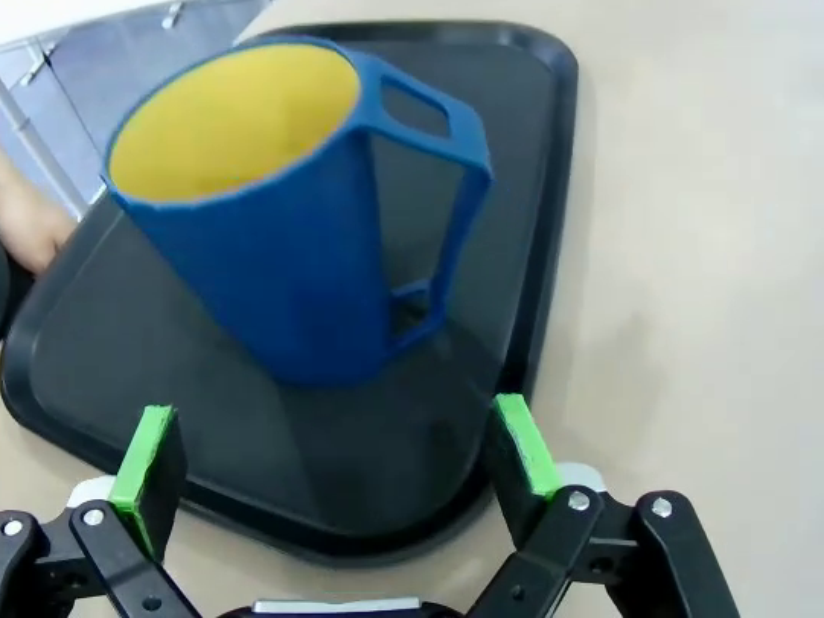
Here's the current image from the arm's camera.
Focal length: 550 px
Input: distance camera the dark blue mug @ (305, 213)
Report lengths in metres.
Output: 0.134 m
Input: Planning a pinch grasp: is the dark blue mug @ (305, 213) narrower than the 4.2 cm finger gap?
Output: No
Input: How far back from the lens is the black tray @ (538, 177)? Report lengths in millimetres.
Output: 264 mm
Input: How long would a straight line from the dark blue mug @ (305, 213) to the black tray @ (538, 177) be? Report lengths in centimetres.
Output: 17.3 cm
